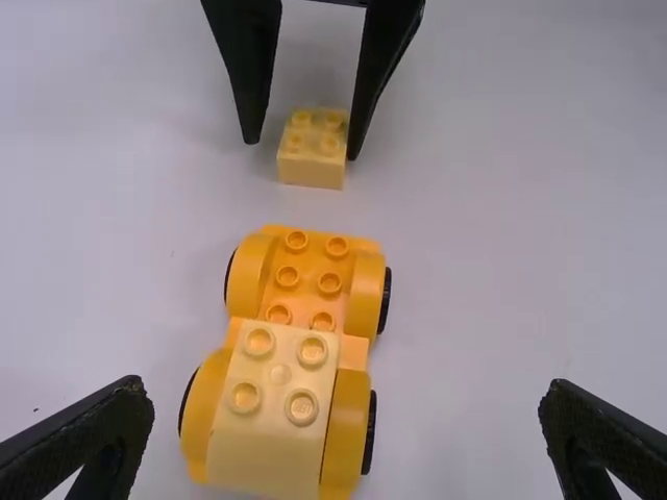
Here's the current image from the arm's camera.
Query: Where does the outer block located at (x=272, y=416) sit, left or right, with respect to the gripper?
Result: Left
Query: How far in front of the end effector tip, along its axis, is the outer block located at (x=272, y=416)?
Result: 0.012 m
